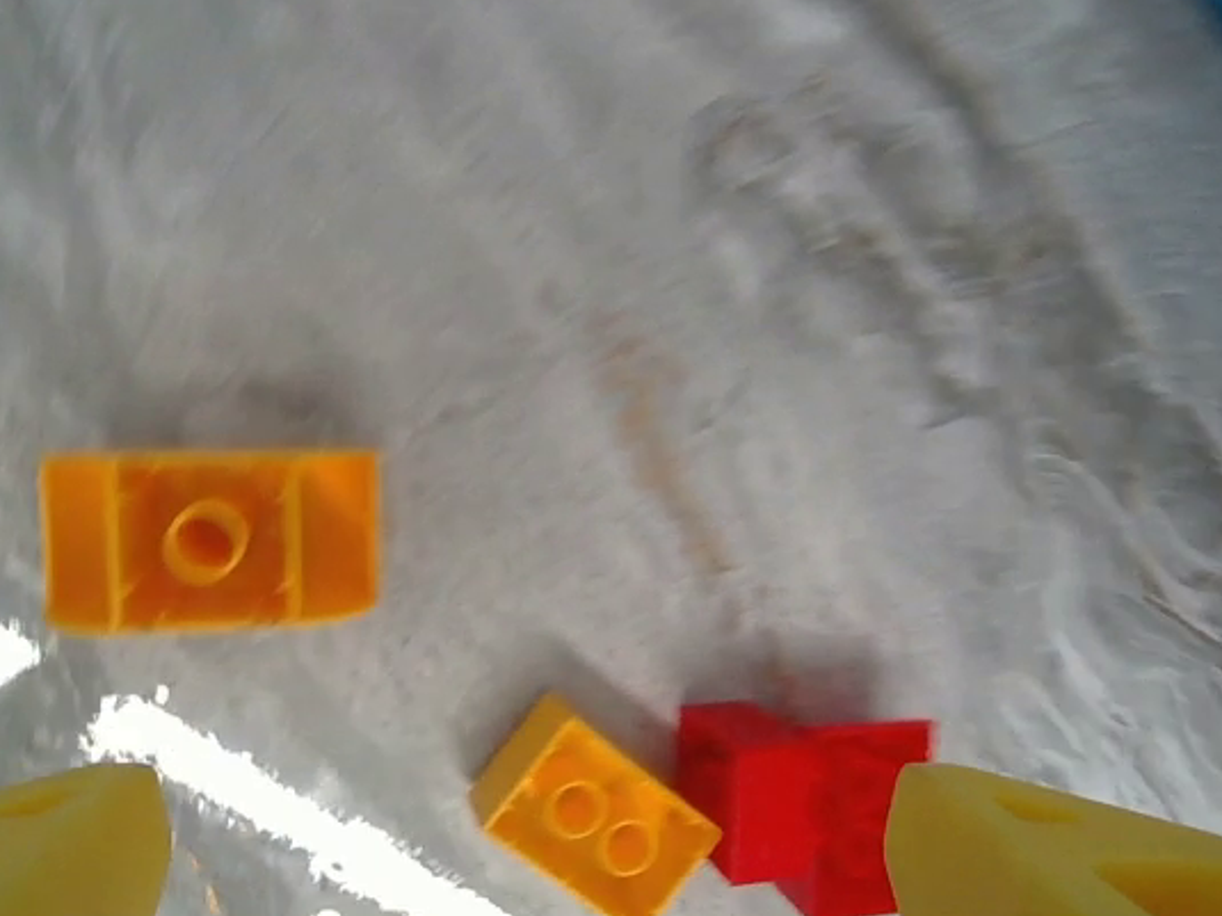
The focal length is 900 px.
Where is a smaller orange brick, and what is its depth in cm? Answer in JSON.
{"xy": [597, 784], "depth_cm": 20.0}
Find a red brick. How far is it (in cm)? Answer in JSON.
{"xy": [802, 793], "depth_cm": 19.9}
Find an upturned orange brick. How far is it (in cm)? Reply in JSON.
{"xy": [206, 540], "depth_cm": 16.0}
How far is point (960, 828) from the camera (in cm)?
7.8
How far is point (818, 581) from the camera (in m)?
0.231
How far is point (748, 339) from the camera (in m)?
0.222
